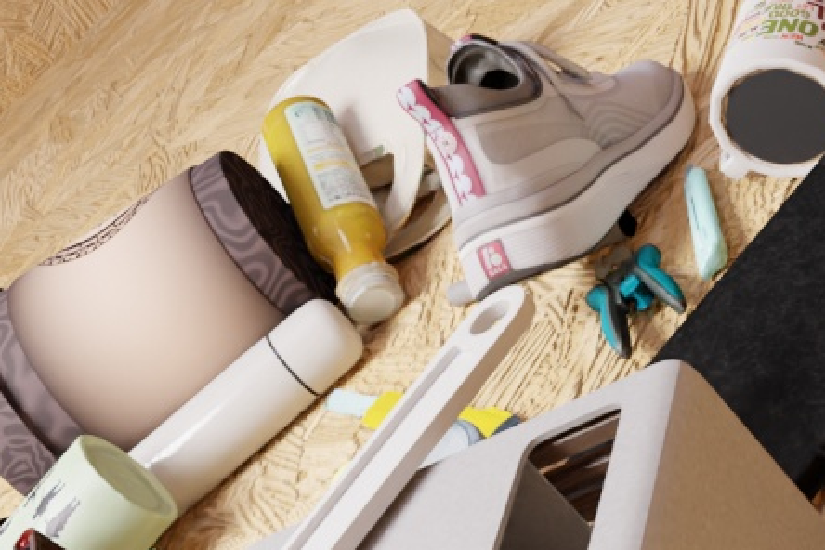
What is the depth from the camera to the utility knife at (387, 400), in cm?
95.9
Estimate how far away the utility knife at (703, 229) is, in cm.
91.6
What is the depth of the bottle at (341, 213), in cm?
115.4
